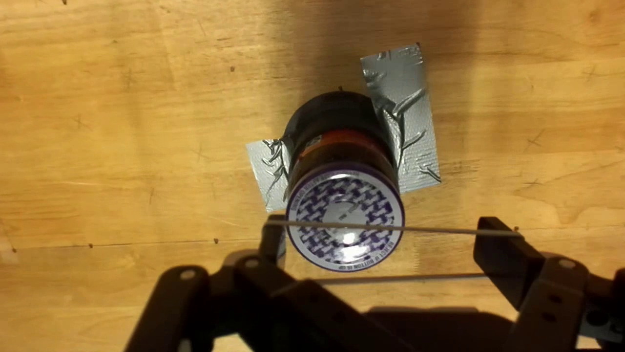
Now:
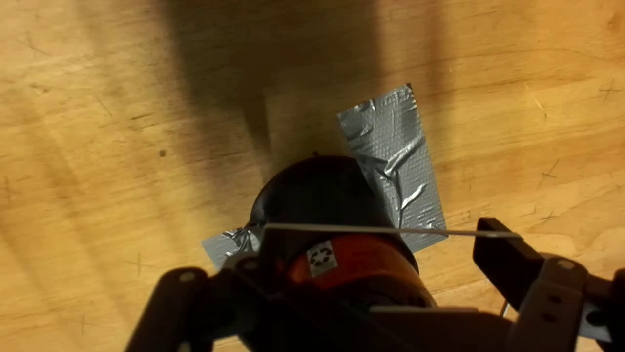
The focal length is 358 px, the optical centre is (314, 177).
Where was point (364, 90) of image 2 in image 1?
[383, 43]
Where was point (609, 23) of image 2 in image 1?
[590, 15]
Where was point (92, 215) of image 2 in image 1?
[176, 108]
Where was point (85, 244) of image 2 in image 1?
[167, 130]
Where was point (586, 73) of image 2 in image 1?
[569, 55]
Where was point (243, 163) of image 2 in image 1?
[286, 86]
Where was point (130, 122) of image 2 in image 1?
[216, 42]
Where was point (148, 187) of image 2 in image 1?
[218, 93]
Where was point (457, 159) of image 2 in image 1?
[453, 113]
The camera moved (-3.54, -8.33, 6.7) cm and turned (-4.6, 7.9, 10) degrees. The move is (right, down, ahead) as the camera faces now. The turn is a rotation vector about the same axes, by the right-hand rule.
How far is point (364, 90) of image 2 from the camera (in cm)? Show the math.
In image 1: (383, 43)
Lens distortion: small
With the camera's turn undone = (383, 43) rotated by (4.6, -7.9, -10) degrees = (307, 5)
Disparity in y = 5 − 90 = -85 px
Pixels from centre = 5 − 177 = -172 px
Depth = (focal length × move down − pixels from centre × move ahead) / disparity = (358 × (-8.33) − (-172) × 6.7) / (-85) = (-2982.14 − (-1152.4)) / (-85) = -1829.74 / (-85) = 21.5 cm
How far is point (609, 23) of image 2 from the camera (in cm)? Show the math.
In image 1: (590, 15)
Lens distortion: small
With the camera's turn undone = (590, 15) rotated by (4.6, -7.9, -10) degrees = (496, -45)
Disparity in x = 496 − 609 = -113 px
Pixels from centre = 496 − 314 = 182 px
Depth = (focal length × move right − pixels from centre × move ahead) / disparity = (358 × (-3.54) − 182 × 6.7) / (-113) = (-1267.32 − 1219.4) / (-113) = -2486.72 / (-113) = 22.0 cm
